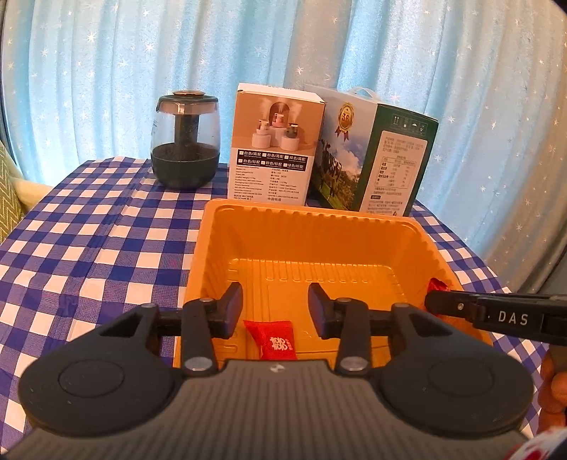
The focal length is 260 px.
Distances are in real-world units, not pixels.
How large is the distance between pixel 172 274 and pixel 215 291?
0.079 meters

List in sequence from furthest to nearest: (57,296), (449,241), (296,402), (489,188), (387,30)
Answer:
1. (489,188)
2. (387,30)
3. (449,241)
4. (57,296)
5. (296,402)

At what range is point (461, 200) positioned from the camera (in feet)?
2.320

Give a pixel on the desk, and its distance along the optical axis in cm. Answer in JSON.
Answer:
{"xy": [88, 230], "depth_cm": 30.5}

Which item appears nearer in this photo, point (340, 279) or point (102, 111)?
point (340, 279)

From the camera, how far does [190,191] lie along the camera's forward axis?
43.9 cm

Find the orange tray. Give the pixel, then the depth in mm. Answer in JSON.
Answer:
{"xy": [354, 221], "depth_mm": 307}

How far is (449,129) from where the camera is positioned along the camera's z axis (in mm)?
611

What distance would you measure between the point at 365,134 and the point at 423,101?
39.5 centimetres

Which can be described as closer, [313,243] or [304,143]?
[313,243]

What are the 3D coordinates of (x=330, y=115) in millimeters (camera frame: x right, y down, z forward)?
(90, -184, 414)

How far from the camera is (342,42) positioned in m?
0.481

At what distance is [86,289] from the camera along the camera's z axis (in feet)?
0.744

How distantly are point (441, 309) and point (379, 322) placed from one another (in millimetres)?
111

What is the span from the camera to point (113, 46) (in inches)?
21.01

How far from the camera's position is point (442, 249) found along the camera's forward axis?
39.6cm

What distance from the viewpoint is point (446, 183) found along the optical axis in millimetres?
695

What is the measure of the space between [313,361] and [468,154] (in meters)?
0.851

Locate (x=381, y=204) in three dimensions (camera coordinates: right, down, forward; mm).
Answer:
(162, -30, 385)
